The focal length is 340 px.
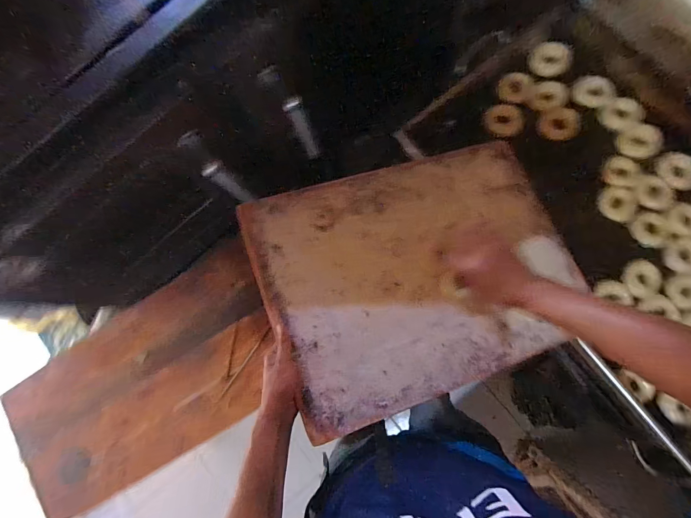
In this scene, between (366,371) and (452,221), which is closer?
(366,371)

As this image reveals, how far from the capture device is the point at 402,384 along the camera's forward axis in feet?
1.85

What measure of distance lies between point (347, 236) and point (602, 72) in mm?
697

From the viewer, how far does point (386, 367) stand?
0.57 meters

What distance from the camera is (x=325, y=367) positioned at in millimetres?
557

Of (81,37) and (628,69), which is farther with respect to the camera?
(628,69)

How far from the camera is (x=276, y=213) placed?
0.64 meters

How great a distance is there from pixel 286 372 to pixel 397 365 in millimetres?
187

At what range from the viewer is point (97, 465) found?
0.92m

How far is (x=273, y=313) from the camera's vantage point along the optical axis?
0.57 m

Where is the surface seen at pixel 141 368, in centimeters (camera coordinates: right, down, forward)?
(-60.1, 32.3, 98.7)

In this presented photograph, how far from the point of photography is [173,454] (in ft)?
3.06

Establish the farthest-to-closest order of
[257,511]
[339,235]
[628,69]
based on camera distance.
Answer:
[628,69]
[339,235]
[257,511]

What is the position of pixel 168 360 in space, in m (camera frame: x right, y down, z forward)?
(-0.524, 0.300, 0.995)

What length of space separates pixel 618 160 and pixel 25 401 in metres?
1.66

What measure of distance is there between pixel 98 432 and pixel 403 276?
38.46 inches

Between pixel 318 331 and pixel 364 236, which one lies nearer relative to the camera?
pixel 318 331

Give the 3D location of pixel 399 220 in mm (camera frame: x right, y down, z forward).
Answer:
(106, -75, 663)

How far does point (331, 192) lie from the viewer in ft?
2.19

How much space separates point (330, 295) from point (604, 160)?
2.229 feet

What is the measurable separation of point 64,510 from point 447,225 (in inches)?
51.73

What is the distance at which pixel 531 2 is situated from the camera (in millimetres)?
767

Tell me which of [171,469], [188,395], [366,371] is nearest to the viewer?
[366,371]
